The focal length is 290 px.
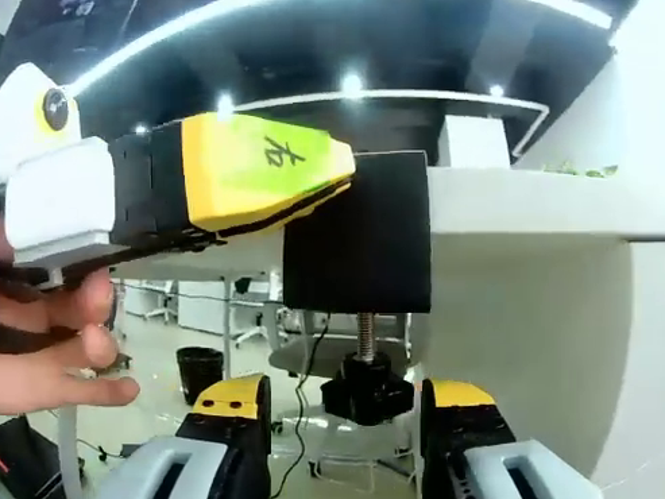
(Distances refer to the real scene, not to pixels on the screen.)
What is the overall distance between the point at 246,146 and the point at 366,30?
9.216 ft

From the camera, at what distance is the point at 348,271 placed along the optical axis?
90 mm

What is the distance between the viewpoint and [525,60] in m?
1.930

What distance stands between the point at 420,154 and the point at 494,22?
9.542ft

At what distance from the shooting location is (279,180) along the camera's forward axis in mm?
66

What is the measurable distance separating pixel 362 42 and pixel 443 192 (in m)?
2.879

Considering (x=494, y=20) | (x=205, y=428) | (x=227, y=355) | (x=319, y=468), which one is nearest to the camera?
(x=205, y=428)

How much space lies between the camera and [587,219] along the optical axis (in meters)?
0.079

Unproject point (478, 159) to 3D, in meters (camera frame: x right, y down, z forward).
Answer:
(1.627, -1.006, 2.773)

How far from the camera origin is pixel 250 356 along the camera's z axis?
6.436 ft

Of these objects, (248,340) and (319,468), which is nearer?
(319,468)

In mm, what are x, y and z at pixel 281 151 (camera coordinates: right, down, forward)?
(-13, -24, 67)

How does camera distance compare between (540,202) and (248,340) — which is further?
(248,340)

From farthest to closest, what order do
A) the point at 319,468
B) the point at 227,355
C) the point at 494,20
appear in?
the point at 494,20, the point at 227,355, the point at 319,468

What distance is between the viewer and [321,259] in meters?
0.093

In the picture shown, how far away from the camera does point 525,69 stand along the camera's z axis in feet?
6.744

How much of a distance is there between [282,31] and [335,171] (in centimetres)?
284.3

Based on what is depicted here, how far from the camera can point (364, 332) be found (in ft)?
0.336

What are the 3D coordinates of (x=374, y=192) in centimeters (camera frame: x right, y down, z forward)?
(1.4, -1.9, 9.0)

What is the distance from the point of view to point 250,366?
1.798 m

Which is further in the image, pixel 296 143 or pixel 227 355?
pixel 227 355

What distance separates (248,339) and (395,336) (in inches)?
56.42

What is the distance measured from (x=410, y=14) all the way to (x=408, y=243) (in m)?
2.735
